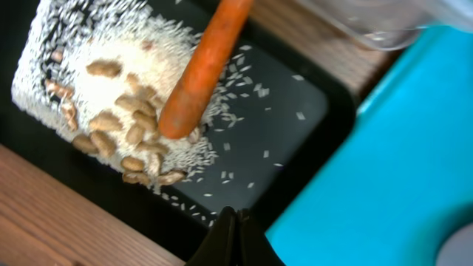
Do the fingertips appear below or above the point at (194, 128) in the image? below
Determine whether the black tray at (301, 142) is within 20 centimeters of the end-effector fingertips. yes
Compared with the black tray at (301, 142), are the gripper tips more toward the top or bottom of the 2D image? bottom
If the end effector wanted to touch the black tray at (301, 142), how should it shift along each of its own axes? right: 5.4 centimeters / down: 2.2 centimeters / forward: 10.5 centimeters
